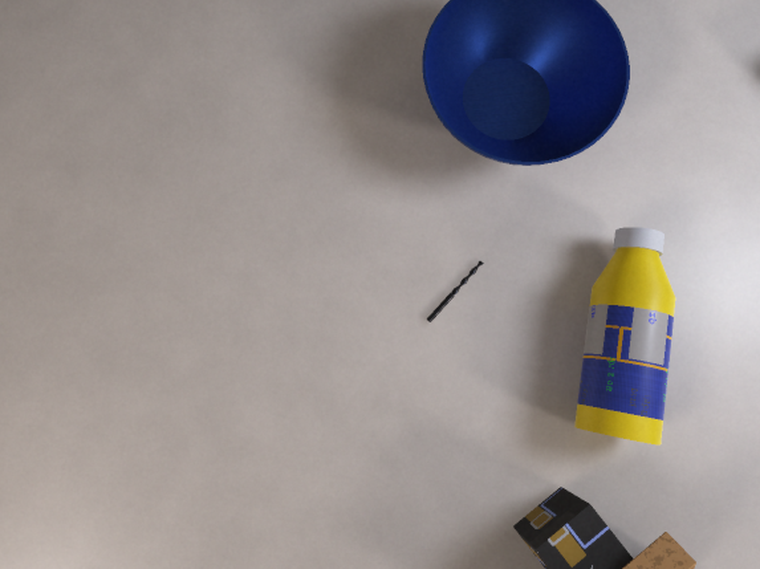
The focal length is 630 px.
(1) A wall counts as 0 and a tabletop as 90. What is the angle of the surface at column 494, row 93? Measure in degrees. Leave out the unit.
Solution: 90
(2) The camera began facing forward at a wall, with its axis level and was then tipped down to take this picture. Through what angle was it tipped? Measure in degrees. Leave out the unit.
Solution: 83
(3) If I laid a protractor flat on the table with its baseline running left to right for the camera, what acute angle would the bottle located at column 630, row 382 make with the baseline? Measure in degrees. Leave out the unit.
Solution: 80
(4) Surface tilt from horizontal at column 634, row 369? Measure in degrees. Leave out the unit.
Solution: 9
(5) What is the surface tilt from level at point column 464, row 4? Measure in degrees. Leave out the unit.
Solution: 67
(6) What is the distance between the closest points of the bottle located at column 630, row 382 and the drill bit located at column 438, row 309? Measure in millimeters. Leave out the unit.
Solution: 73
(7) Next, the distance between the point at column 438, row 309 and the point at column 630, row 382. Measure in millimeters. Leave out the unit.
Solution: 127
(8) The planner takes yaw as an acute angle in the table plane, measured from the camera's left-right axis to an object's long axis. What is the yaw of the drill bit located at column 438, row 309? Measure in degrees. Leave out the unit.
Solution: 48
